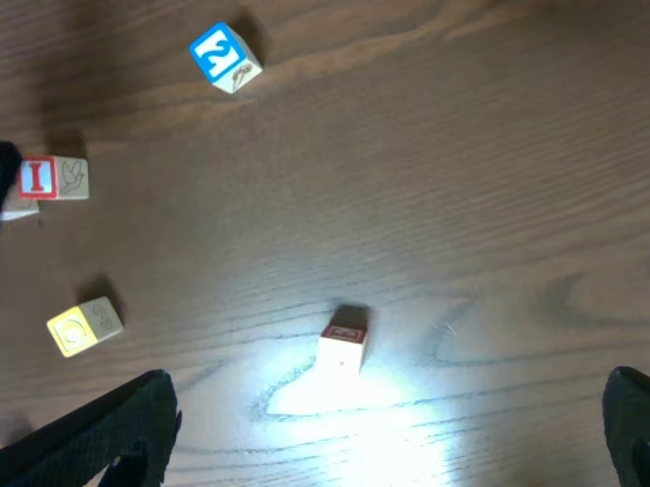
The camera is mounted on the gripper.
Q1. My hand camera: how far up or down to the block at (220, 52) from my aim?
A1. Up by 0.065 m.

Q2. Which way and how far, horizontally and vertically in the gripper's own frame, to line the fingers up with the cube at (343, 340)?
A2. Left by 0.028 m, down by 0.114 m.

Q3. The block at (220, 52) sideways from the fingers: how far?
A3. Left by 0.106 m.

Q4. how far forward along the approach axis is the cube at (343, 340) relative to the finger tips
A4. 0.172 m.

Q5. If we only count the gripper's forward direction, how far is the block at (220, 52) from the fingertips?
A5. 0.234 m.

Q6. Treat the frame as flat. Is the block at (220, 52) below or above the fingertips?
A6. Above.

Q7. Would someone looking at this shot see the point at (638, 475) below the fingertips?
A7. Yes.

